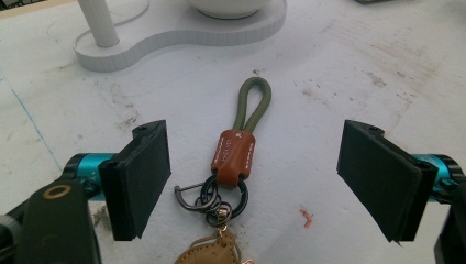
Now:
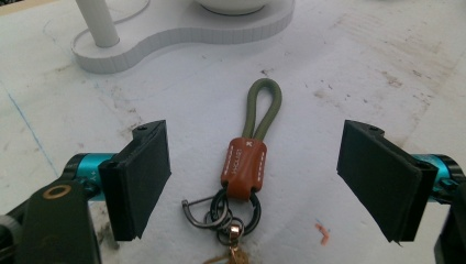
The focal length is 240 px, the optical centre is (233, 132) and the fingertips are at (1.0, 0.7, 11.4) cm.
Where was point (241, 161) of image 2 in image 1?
[230, 150]
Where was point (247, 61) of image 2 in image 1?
[240, 61]
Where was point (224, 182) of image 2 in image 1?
[214, 169]
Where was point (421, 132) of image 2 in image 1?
[402, 128]
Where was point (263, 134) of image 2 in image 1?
[252, 127]
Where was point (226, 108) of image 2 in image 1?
[219, 104]
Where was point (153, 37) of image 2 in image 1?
[151, 39]
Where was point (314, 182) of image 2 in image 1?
[300, 171]
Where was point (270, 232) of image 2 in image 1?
[257, 216]
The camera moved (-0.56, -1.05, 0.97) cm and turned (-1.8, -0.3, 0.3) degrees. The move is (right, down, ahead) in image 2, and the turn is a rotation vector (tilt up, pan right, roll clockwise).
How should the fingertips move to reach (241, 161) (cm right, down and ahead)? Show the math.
Same point in image 1: (230, 150)
Lens distortion: small
Corrected for the turn = (230, 150) rotated by (1.8, 0.3, -0.3) degrees = (231, 142)
Disparity in y = 142 - 161 = -19 px
Pixels from centre = 142 - 132 = 10 px
Depth = (focal length * move down - pixels from centre * move ahead) / disparity = (240 * (-1.05) - 10 * 0.97) / (-19) = (-252 - 9.7) / (-19) = -261.7 / (-19) = 13.8 cm
Right of the camera = (x - centre x) * depth / focal length = (241 - 233) * 13.8 / 240 = 0.5 cm
Down from the camera = (y - centre y) * depth / focal length = (161 - 132) * 13.8 / 240 = 1.7 cm
From the fingertips = (right, down, depth) - fingertips = (0.5, 1.7, 13.8) - (1.0, 0.7, 11.4) = (-0.5, 1.0, 2.4) cm
Between the fingers? no
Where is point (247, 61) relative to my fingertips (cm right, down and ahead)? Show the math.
Same point in image 1: (240, 61)
Lens distortion: small
Corrected for the turn = (240, 61) rotated by (1.8, 0.3, -0.3) degrees = (241, 53)
Disparity in y = 53 - 61 = -8 px, too small to triangulate
Depth by eye ≈ 22.4 cm
Right of the camera = (x - centre x) * depth / focal length = (247 - 233) * 22.4 / 240 = 1.3 cm
Down from the camera = (y - centre y) * depth / focal length = (61 - 132) * 22.4 / 240 = -6.6 cm
From the fingertips = (right, down, depth) - fingertips = (1.3, -6.6, 22.4) - (1.0, 0.7, 11.4) = (0.3, -7.3, 11.0) cm
Between the fingers? no
